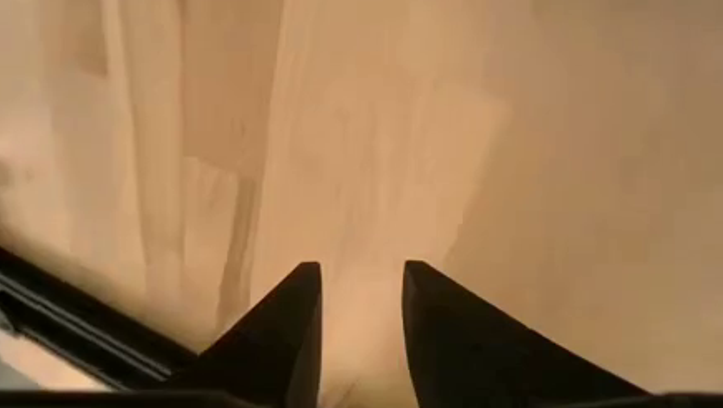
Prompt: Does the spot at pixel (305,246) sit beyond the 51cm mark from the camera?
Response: no

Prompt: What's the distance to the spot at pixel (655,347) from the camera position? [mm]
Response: 231mm

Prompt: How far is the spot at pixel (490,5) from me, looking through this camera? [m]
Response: 0.179m

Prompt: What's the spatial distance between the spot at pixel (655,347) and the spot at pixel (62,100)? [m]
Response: 0.307m

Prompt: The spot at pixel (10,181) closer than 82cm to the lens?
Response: yes

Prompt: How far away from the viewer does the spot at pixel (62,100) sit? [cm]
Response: 27.5cm

